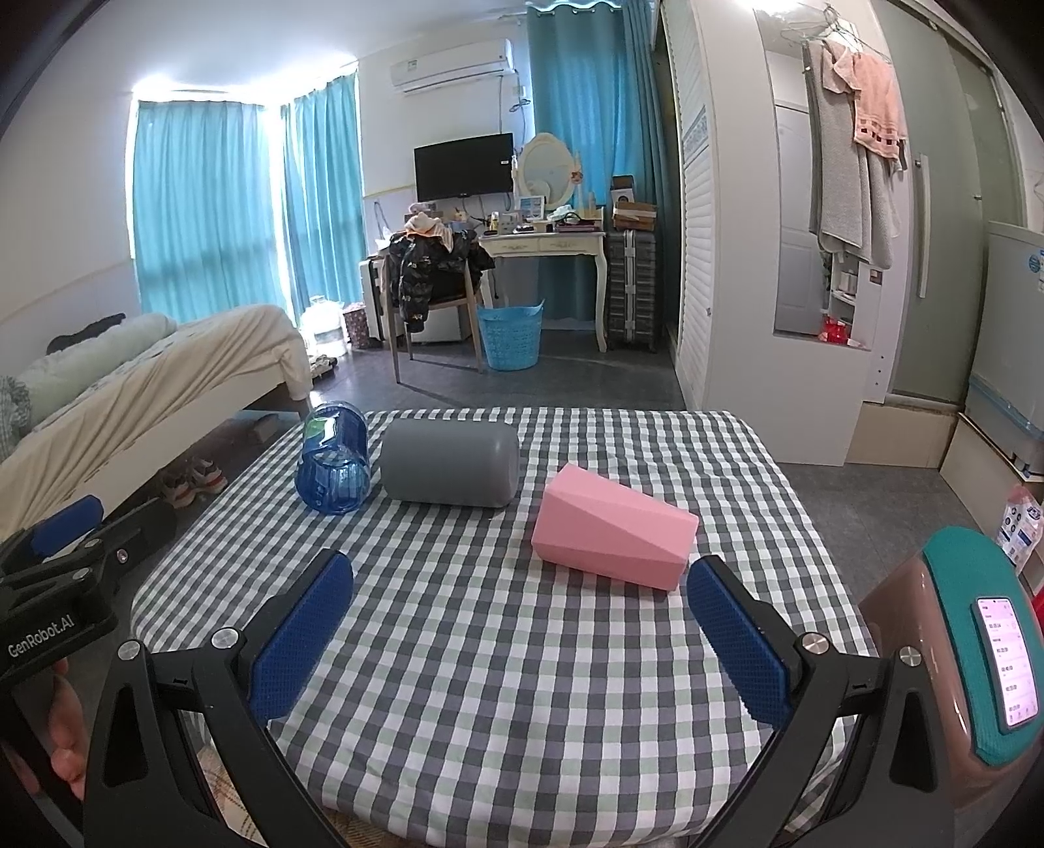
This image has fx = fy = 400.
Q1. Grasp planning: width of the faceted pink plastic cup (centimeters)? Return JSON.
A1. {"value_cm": 5.8}

